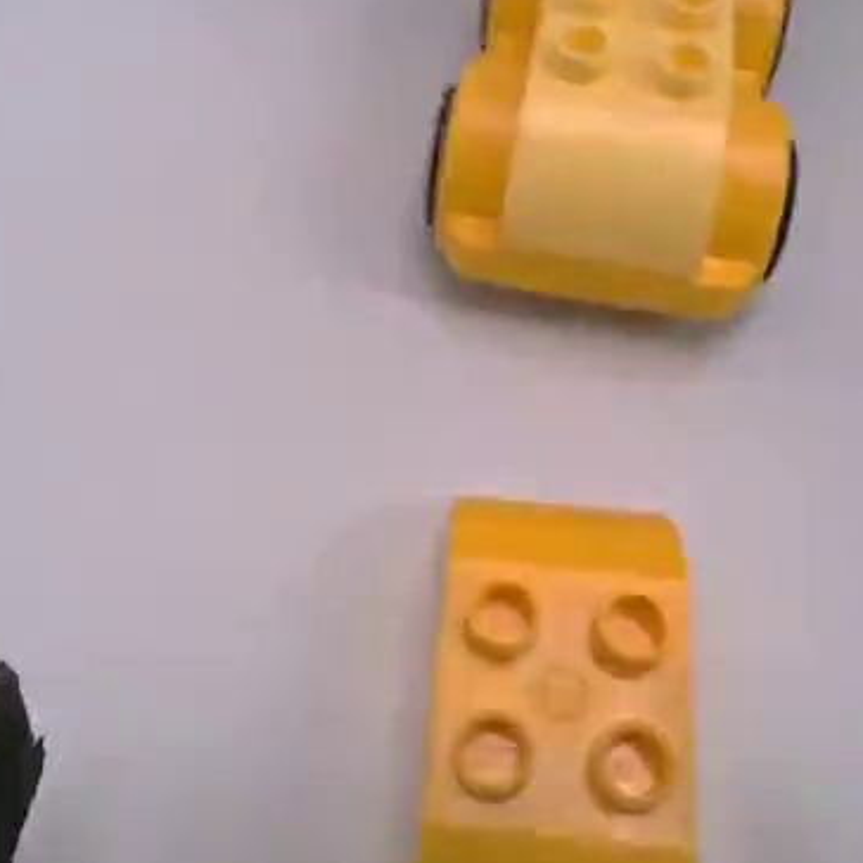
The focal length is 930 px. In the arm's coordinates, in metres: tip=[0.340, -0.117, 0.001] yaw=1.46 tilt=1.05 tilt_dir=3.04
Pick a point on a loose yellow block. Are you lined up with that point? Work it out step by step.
Loose yellow block: at (565, 736)
Where the gripper would land if it went straight down: (489, 748)
Offset right in the image ≈ 0.009 m
Offset up in the image ≈ 0.002 m
Image right, in the arm's axes = (cos(yaw), sin(yaw)) = (cos(1.46), sin(1.46)) = (0.111, 0.994)
Image up, in the arm's axes = (-sin(yaw), cos(yaw)) = (-0.994, 0.111)
Move = offset right × image right + offset up × image up = 0.009 × (0.111, 0.994) + 0.002 × (-0.994, 0.111) = (-0.001, 0.009) m
Target = tip + move = (0.340, -0.117) + (-0.001, 0.009) = (0.339, -0.108) m
Length of the move = √((-0.001)² + 0.009²) = 0.009 m
Lined up (within 0.02 m)? 0.009 < 0.02, so yes
